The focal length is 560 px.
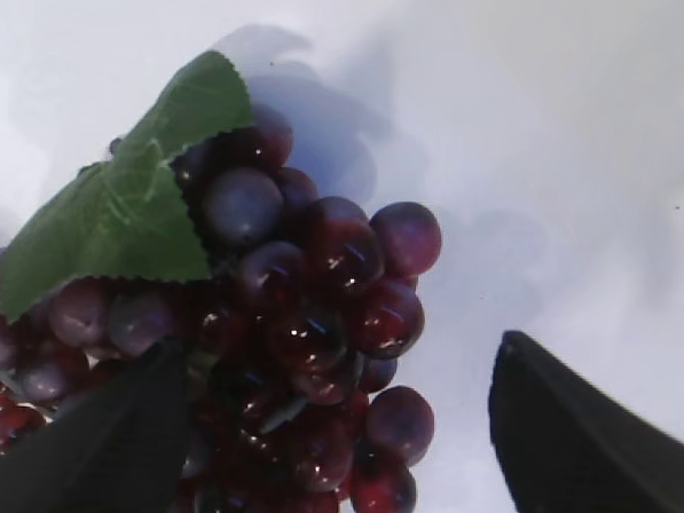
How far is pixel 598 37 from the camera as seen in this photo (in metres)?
0.167

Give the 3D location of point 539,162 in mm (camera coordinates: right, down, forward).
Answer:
(62, -30, 177)

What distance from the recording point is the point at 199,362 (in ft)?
0.459

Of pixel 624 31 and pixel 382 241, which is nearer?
pixel 382 241

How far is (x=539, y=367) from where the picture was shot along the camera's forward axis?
0.100 metres

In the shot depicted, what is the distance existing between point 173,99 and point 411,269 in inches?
2.66

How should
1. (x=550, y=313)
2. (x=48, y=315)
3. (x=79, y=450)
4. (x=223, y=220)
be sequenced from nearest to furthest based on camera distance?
(x=79, y=450)
(x=223, y=220)
(x=48, y=315)
(x=550, y=313)

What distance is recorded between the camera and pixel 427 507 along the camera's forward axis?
0.213m

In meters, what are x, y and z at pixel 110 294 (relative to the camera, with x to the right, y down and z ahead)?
(-0.057, 0.009, 0.139)

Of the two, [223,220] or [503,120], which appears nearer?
[223,220]

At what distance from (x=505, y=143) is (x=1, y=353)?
157 millimetres

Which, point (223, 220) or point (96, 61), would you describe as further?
point (96, 61)

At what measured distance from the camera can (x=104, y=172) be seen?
124 millimetres

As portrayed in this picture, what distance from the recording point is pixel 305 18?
0.530 ft

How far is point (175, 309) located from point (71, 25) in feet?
0.296

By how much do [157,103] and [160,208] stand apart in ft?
0.112

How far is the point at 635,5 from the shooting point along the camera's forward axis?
6.49 inches

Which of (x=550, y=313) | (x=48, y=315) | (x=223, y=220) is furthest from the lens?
(x=550, y=313)

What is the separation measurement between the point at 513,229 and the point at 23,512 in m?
0.155

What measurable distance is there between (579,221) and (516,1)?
72 millimetres

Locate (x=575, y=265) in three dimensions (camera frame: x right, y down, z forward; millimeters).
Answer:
(78, 3, 188)

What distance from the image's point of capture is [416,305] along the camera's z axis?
0.132 m

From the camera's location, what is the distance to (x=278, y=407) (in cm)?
13.4
